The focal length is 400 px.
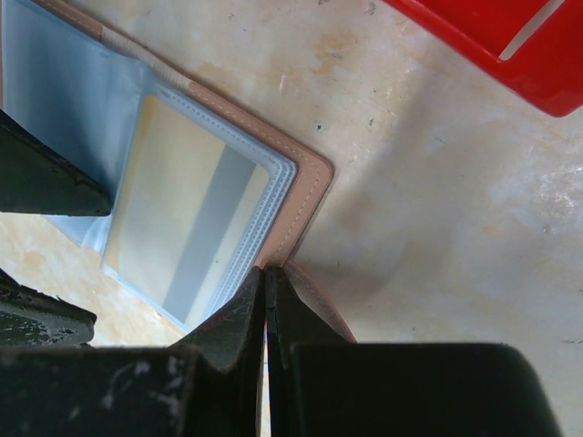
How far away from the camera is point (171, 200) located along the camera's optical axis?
0.520ft

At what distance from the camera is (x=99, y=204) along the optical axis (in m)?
0.168

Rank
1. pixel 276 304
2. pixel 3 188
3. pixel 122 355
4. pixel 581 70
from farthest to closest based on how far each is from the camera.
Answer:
pixel 3 188 > pixel 276 304 > pixel 581 70 > pixel 122 355

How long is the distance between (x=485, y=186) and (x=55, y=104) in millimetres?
173

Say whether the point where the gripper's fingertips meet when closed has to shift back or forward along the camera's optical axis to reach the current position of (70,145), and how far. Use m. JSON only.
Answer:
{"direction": "forward", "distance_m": 0.024}

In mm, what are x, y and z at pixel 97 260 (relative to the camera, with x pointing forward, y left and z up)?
(200, 101, -22)

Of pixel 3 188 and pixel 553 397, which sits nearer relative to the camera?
pixel 553 397

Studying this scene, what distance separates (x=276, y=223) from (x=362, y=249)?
0.104 ft

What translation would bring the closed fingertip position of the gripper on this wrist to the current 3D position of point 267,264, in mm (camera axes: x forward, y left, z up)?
(2, 1, 4)

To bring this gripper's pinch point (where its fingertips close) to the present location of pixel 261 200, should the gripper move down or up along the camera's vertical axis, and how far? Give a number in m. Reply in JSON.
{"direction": "up", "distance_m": 0.028}

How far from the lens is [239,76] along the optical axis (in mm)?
131

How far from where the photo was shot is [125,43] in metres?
0.146

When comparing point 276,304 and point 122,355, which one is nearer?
point 122,355

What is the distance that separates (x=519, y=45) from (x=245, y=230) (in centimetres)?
10.3

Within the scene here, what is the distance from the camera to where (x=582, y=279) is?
10.9 centimetres

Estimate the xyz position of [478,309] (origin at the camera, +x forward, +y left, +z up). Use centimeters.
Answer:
(12.4, -5.8, -2.8)

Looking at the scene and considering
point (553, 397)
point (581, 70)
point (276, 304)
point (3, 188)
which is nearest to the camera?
point (581, 70)

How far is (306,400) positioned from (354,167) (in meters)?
0.101

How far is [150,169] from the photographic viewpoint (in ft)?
0.519

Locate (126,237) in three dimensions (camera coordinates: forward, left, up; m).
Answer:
(0.178, 0.076, -0.009)

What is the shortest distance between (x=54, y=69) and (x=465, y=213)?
0.555ft

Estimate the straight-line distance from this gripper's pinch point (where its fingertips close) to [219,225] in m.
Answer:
0.027

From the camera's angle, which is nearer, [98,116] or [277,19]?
[277,19]

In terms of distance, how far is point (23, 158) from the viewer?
146 millimetres

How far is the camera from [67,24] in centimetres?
15.1

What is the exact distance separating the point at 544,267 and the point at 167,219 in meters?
0.134

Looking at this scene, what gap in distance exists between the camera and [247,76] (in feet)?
0.426
